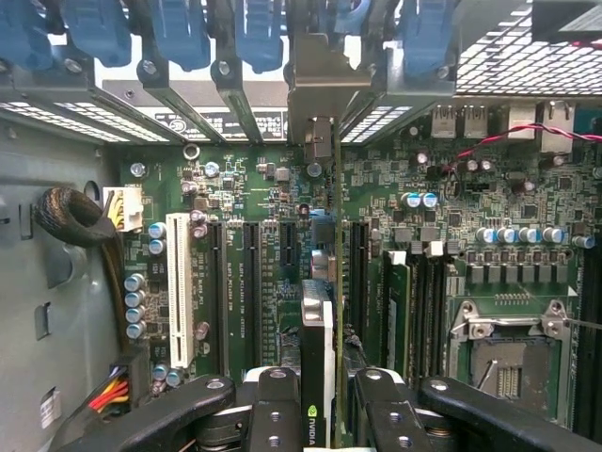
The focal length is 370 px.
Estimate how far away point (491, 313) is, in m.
0.22
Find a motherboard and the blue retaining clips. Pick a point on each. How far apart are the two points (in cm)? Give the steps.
Motherboard: at (283, 188), depth ≈ 21.3 cm
Blue retaining clips: at (258, 34), depth ≈ 8.9 cm
Gap in the image plane ≈ 2.4 cm
Depth gap = 21.3 - 8.9 = 12.4 cm
Distance = √(gap in the image plane² + depth gap²) = √(2.4² + 12.4²) = 12.6 cm
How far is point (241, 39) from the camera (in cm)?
9.0
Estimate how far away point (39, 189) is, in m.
0.15
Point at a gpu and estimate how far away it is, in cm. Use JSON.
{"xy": [318, 358], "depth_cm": 13.3}
